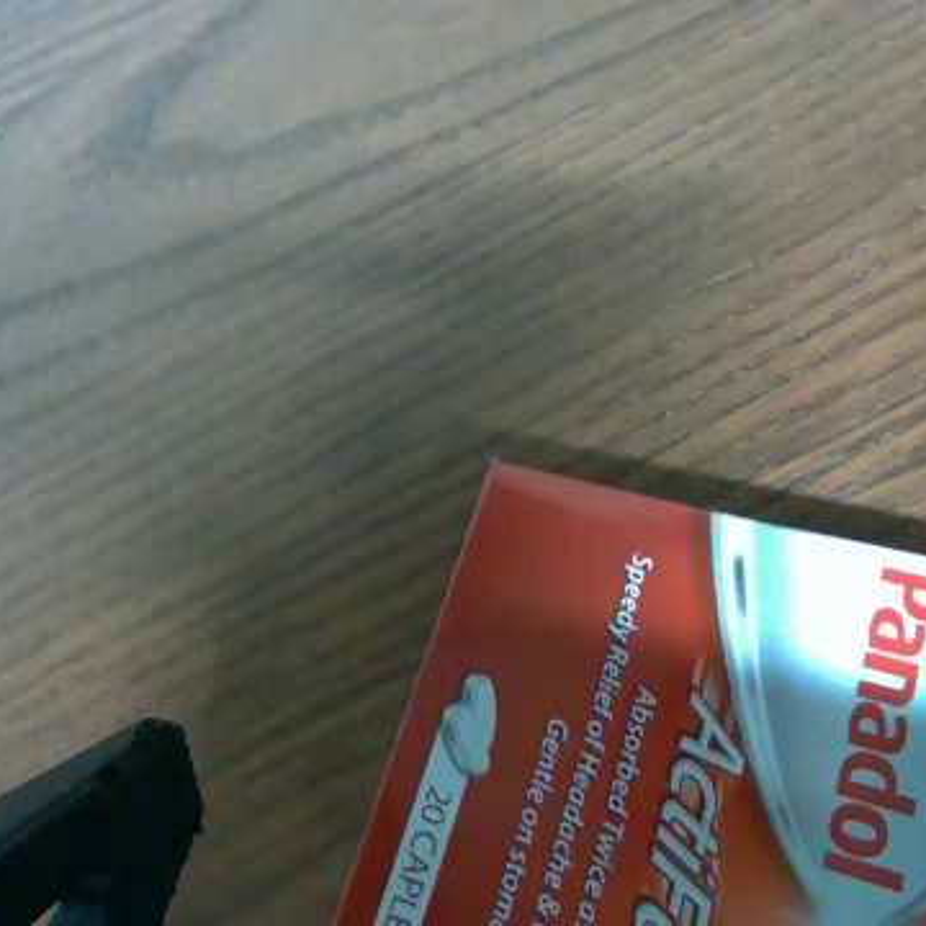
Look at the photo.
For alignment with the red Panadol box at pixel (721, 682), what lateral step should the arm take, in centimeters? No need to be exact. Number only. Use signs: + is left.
-2

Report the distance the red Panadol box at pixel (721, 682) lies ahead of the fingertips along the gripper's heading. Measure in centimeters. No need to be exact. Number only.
1

